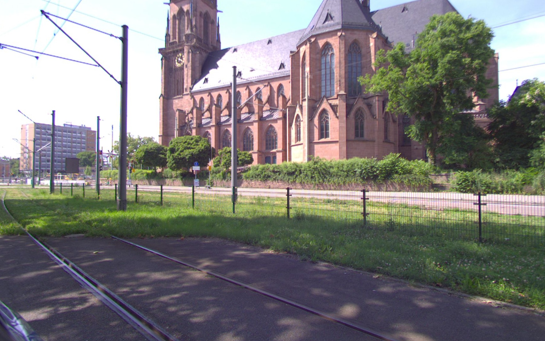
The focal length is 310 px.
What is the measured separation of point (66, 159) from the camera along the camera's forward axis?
62982mm

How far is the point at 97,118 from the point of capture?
1180 inches

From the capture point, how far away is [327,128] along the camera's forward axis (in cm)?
4136

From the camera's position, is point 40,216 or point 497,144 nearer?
point 40,216

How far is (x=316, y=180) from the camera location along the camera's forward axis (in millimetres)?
34245

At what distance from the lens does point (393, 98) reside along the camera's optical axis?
36143 mm

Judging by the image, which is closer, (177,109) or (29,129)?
(29,129)

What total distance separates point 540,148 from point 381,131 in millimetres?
16151

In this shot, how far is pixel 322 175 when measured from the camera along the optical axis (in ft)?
113

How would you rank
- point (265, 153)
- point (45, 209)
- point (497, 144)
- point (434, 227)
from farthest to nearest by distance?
1. point (265, 153)
2. point (497, 144)
3. point (45, 209)
4. point (434, 227)

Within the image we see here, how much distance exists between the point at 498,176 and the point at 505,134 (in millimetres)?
8842

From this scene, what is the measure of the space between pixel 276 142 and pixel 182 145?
16.7m

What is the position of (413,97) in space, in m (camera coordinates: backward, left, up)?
(-30.79, -13.73, 6.89)

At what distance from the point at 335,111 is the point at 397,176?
47.6ft

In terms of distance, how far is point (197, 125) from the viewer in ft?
214

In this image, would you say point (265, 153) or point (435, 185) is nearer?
point (435, 185)

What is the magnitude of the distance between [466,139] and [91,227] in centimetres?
3280

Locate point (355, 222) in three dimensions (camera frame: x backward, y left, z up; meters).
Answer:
(-9.54, -2.50, -1.54)

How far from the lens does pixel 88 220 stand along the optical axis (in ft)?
34.0

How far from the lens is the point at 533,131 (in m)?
28.5

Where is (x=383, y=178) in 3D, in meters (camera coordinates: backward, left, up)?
(-29.87, -10.51, -0.73)

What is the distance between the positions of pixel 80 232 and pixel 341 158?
3444 centimetres

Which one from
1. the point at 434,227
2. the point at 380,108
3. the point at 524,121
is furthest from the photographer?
the point at 380,108
